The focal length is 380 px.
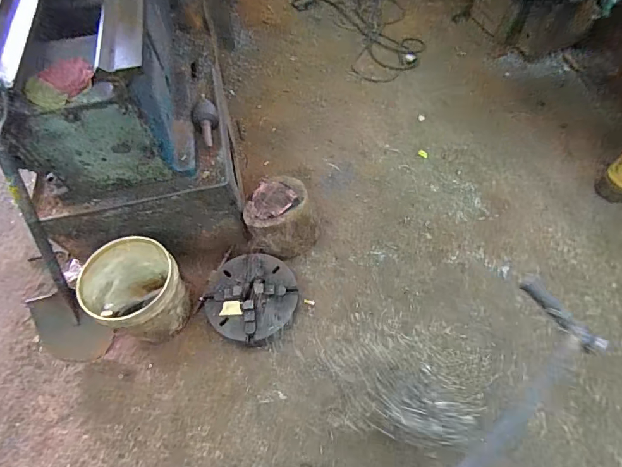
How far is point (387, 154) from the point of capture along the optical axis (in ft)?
5.858

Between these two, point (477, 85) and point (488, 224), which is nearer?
point (488, 224)

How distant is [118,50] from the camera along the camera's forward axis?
0.972m

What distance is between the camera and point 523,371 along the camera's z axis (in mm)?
1283

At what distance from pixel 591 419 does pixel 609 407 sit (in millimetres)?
73

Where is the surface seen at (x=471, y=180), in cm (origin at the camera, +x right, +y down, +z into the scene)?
(72.5, -24.0, 170.5)

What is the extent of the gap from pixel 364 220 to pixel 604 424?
1057 mm

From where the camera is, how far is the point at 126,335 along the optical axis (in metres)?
1.425

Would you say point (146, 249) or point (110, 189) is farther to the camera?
point (146, 249)

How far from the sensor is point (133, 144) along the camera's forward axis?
3.729 feet

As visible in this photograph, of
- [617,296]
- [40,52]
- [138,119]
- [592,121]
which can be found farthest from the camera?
[592,121]

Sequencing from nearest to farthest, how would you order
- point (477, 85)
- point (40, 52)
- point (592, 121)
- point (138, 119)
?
1. point (138, 119)
2. point (40, 52)
3. point (592, 121)
4. point (477, 85)

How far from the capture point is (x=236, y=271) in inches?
56.70

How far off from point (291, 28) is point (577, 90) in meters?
1.627

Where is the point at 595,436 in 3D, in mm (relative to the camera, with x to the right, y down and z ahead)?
(903, 645, 1200)

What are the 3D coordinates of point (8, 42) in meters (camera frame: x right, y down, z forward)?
(-0.790, -0.498, 1.001)

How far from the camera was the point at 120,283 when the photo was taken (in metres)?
1.370

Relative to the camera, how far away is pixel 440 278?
4.894 ft

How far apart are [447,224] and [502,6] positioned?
131.2 centimetres

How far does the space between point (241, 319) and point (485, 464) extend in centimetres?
92.1

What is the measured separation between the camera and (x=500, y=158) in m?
1.805

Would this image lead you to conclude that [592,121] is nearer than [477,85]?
Yes

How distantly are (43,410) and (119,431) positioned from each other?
0.978ft
